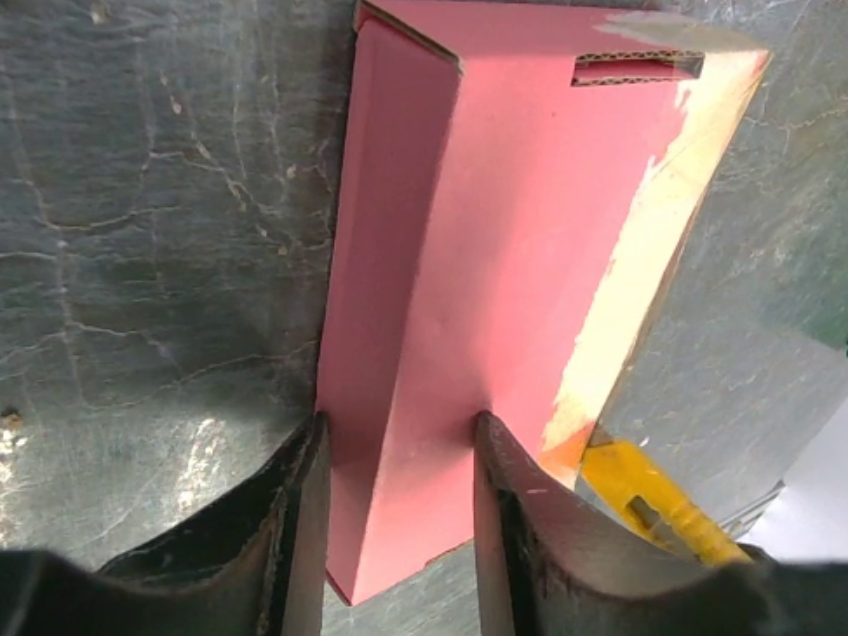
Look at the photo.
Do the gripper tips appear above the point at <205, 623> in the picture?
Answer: Yes.
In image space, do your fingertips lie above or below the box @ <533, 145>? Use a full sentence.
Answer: In the image, the fingertips are below the box @ <533, 145>.
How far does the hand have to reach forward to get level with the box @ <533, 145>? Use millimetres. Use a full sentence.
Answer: The forward distance from the fingertips along the gripper's axis to the box @ <533, 145> is 8 millimetres.
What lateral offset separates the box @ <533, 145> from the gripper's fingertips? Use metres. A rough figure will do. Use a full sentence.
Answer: For the fingers to line up with the box @ <533, 145>, the hand should shift 0.02 metres right.
